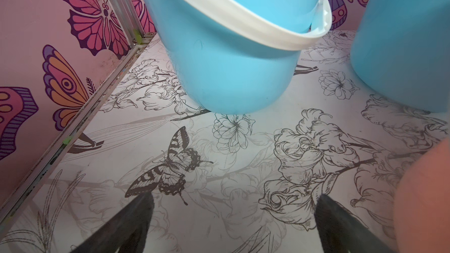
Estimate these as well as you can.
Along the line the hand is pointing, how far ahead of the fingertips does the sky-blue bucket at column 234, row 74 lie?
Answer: 3.7 in
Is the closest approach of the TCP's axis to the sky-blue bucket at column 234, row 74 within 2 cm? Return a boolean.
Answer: False
